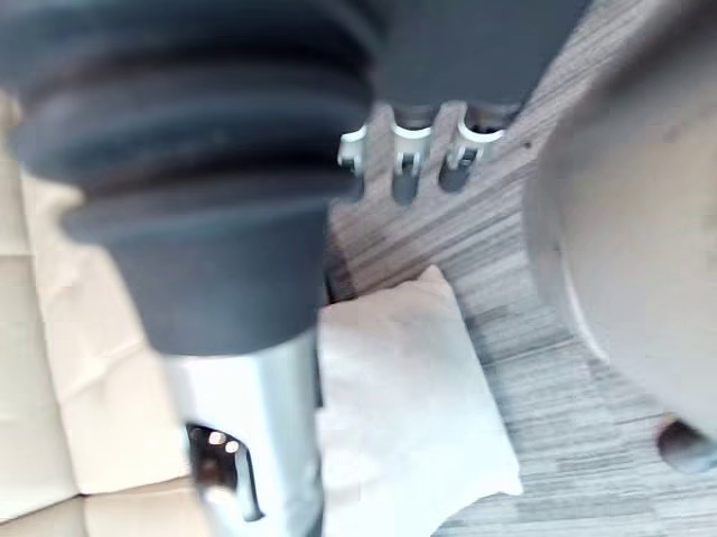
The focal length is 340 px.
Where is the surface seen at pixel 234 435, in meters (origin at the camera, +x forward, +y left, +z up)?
(0.064, 0.022, -0.029)

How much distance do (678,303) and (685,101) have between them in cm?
5.9

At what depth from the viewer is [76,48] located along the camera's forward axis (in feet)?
0.120

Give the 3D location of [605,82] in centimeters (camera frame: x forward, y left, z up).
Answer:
(12.3, -9.4, 7.3)

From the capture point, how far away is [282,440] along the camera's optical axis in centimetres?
6.6

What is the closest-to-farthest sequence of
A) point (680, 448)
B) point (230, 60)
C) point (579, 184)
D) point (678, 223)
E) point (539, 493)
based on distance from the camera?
1. point (230, 60)
2. point (678, 223)
3. point (579, 184)
4. point (680, 448)
5. point (539, 493)

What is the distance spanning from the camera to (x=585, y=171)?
127 millimetres

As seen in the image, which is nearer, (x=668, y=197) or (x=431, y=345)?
(x=668, y=197)

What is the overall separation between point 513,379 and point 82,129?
638mm

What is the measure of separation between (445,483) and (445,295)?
282 mm

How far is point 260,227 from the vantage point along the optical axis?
5.0 cm

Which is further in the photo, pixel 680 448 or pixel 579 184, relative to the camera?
pixel 680 448

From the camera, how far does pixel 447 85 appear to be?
6.1cm

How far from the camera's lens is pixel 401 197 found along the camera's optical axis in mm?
211

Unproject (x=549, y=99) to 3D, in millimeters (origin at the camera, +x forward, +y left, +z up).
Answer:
(542, -322, 293)

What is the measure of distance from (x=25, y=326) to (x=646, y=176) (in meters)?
1.095

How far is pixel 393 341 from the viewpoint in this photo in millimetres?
471

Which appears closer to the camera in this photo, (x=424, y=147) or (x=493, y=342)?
(x=424, y=147)

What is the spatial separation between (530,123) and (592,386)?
429 millimetres

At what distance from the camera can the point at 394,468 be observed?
0.410 m

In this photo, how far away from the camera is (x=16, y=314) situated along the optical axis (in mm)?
780

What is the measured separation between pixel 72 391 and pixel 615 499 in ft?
3.233

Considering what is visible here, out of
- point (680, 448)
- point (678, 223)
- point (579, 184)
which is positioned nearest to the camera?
point (678, 223)
